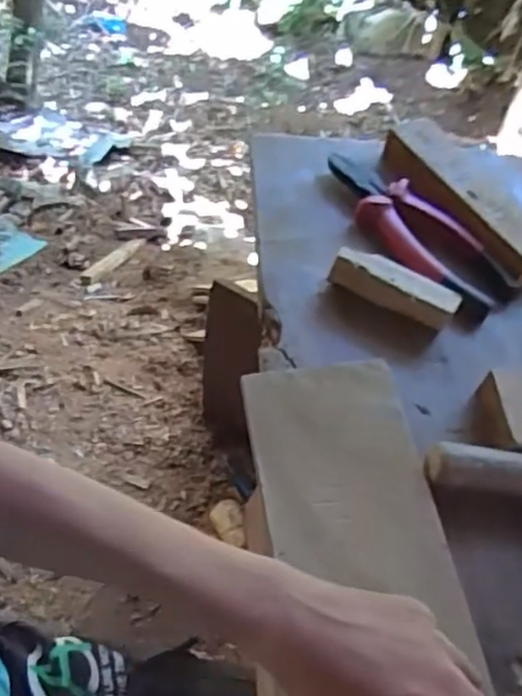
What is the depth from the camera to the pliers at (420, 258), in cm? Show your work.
Opposite edges: (327, 159), (499, 305)
Real size across the line of sight ≈ 17.5 cm
Size in pixels = √((499 - 327)² + (305 - 159)²) = 226 px
Focal length ≈ 680 px
Depth = focal length · real size / size in pixels = 680 · 17.5 / 226 = 52.7 cm
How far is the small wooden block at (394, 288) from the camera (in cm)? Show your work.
Opposite edges: (335, 257), (453, 317)
Real size across the line of sight ≈ 9.5 cm
Size in pixels = √((453 - 335)² + (317 - 257)²) = 132 px
Depth = focal length · real size / size in pixels = 680 · 9.5 / 132 = 48.9 cm
